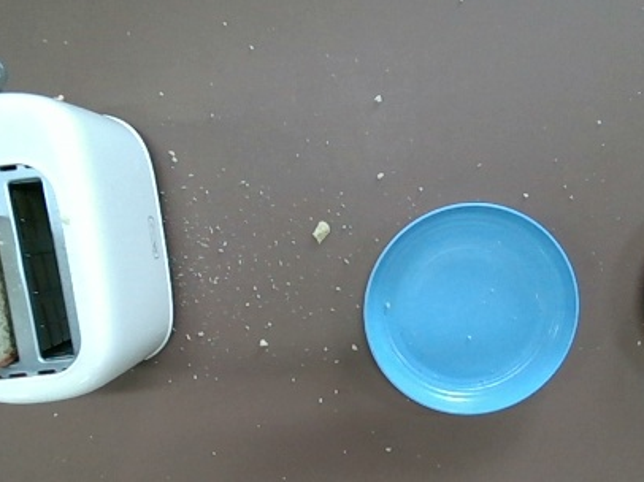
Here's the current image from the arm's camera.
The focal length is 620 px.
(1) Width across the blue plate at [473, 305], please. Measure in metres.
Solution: Approximately 0.194 metres
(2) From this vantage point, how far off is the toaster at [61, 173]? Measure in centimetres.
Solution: Approximately 42.0 centimetres
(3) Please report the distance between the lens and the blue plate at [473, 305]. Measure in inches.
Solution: Approximately 22.8 inches
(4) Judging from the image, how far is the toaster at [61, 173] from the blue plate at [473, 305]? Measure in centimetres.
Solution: Approximately 36.8 centimetres
